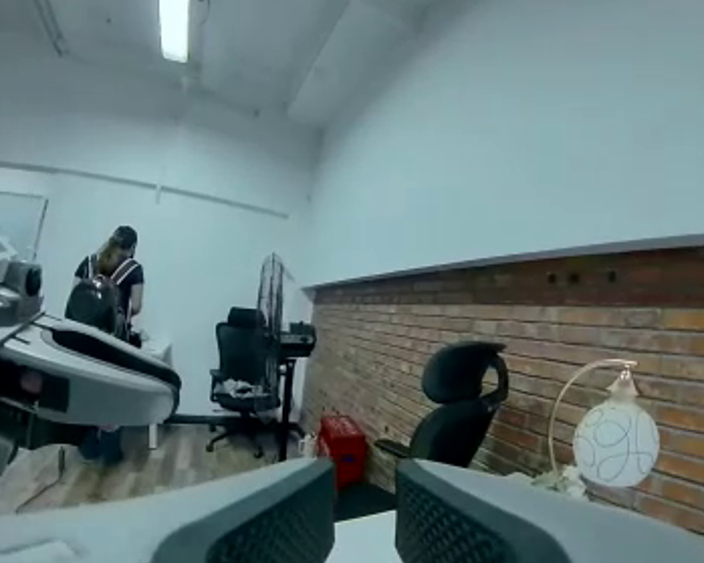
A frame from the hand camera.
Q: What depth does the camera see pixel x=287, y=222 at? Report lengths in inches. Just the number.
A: 120.7
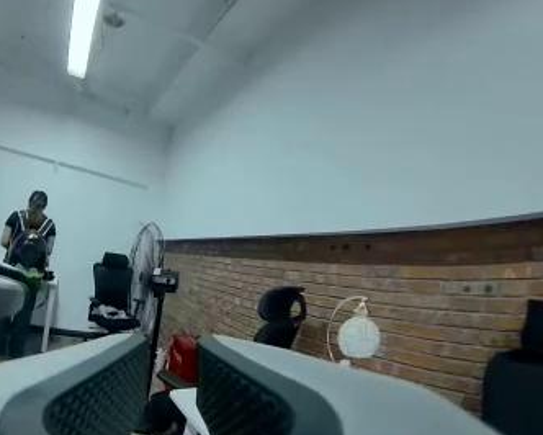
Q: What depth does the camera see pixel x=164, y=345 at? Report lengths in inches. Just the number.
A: 96.1
